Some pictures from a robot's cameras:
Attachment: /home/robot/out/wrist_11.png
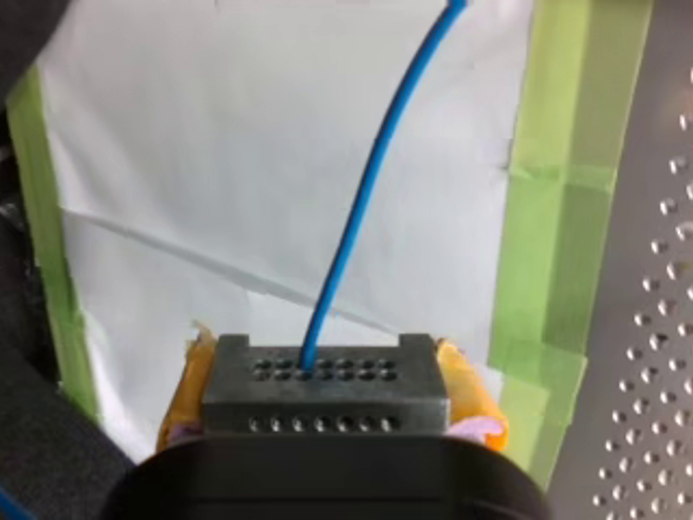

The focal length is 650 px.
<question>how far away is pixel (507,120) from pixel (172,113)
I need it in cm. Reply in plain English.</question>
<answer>Around 23.1 centimetres.</answer>
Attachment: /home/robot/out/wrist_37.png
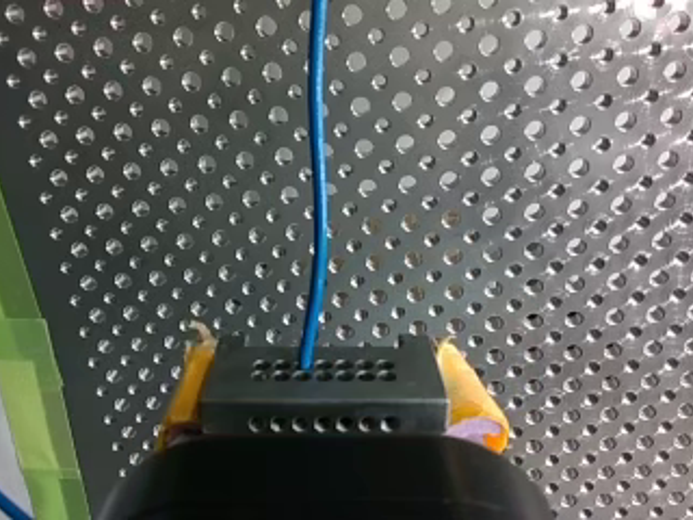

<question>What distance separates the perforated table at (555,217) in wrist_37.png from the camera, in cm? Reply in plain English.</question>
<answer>I'd say 32.9 centimetres.</answer>
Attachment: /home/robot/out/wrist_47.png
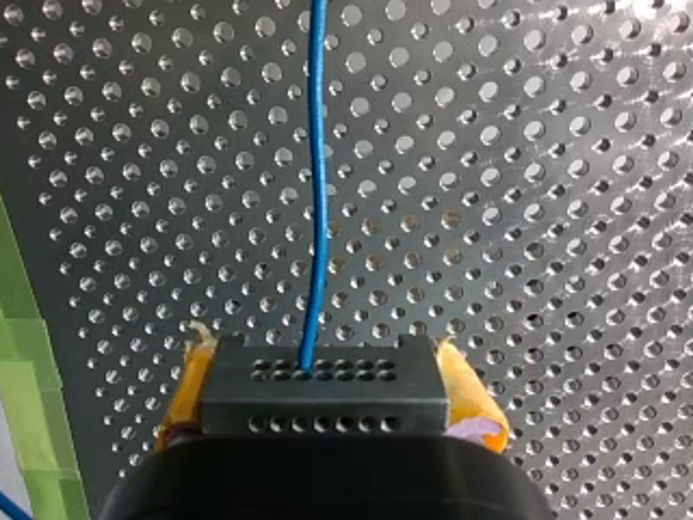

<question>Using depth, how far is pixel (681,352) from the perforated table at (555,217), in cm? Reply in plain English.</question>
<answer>Just about 10.2 centimetres.</answer>
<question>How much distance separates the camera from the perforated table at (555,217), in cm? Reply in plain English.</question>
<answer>Looks like 32.9 centimetres.</answer>
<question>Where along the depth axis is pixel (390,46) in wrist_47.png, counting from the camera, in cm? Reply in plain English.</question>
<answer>Around 30.3 centimetres.</answer>
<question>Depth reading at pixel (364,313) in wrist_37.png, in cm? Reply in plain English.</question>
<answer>The depth is 35.8 centimetres.</answer>
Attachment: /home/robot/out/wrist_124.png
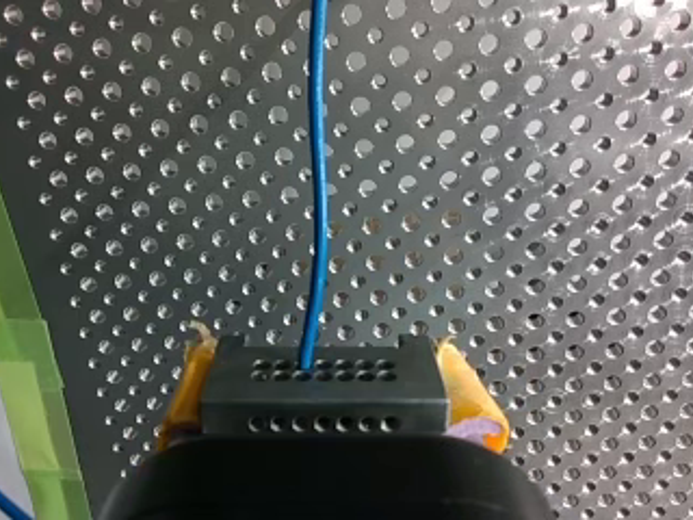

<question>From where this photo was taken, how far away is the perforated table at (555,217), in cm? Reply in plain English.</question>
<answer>32.8 centimetres, roughly.</answer>
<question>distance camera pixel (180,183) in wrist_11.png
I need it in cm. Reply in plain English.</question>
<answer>It's roughly 46.3 centimetres from the lens.</answer>
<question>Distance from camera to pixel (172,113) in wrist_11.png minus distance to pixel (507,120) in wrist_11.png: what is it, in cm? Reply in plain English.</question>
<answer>It's 11.0 centimetres deeper.</answer>
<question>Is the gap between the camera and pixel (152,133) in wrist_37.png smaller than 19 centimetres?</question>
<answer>No</answer>
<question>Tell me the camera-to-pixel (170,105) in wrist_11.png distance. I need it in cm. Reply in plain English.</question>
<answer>Looks like 44.3 centimetres.</answer>
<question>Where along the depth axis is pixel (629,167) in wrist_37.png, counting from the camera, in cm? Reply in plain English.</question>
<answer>The camera is 32.0 centimetres from pixel (629,167) in wrist_37.png.</answer>
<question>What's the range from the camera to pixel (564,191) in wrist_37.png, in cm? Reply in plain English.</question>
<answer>Approximately 32.5 centimetres.</answer>
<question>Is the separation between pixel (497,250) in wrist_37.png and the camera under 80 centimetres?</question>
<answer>Yes</answer>
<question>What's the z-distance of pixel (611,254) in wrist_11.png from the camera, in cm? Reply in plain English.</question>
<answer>Around 33.3 centimetres.</answer>
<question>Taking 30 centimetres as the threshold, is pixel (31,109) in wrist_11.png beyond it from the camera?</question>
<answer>Yes</answer>
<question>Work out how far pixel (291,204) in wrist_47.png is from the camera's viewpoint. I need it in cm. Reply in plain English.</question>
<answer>33.3 centimetres or so.</answer>
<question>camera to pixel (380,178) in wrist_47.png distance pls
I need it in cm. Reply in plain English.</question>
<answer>Approximately 32.6 centimetres.</answer>
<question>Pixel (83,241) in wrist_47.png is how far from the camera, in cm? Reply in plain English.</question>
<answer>Approximately 34.8 centimetres.</answer>
